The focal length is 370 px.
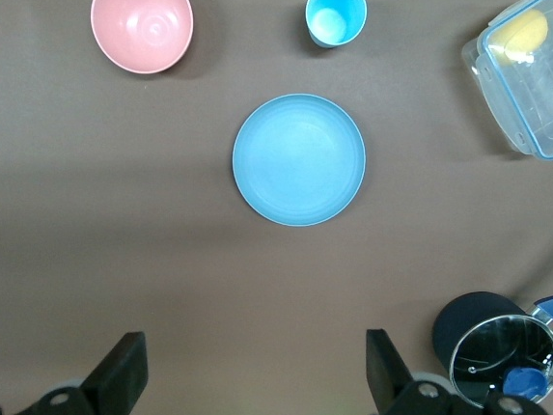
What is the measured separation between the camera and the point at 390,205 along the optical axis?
59.2 cm

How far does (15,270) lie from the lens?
0.632 meters

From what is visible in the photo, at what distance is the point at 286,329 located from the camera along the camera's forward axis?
2.116 feet

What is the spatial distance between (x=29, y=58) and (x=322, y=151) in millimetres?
462

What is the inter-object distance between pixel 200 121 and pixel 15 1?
1.023 ft

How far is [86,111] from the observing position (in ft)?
1.871

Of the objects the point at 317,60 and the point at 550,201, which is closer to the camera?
the point at 317,60

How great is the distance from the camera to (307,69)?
0.549 meters

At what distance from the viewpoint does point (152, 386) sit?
676 mm

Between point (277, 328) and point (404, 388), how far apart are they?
0.559 meters

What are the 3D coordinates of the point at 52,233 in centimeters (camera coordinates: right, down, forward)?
(-36.8, 4.2, 61.6)

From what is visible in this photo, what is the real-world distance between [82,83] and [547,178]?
28.91 inches

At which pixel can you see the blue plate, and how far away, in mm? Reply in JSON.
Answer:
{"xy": [299, 159], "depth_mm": 579}

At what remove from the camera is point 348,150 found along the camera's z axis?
0.571 meters

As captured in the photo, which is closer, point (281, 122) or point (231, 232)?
point (281, 122)

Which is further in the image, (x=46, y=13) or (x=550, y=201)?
(x=550, y=201)

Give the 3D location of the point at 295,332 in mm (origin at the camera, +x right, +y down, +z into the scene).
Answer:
(33, 215, 645)

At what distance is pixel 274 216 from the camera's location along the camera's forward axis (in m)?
0.591
